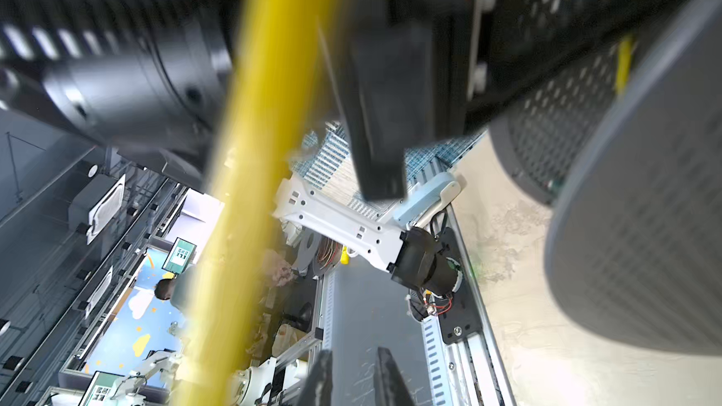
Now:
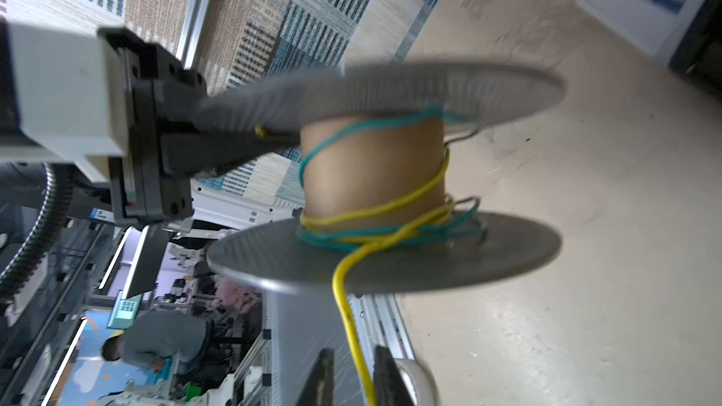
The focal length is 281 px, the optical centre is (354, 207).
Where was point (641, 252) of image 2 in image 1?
out of view
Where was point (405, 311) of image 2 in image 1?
[520, 390]
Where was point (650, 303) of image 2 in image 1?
out of view
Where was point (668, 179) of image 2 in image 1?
out of view
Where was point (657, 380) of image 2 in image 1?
out of view
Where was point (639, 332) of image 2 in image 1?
out of view
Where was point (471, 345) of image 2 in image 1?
out of view
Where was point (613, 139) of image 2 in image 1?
out of view
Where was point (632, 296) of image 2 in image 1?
out of view
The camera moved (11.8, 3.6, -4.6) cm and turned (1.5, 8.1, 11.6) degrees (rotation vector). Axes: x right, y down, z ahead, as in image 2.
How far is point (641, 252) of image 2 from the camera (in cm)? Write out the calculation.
In image 1: out of view, so can't triangulate
Depth ≈ 22.0 cm
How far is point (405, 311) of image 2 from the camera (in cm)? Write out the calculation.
In image 1: (520, 390)
Lens distortion: small, but non-square pixels can throw off triangulation
Depth ≈ 41.4 cm
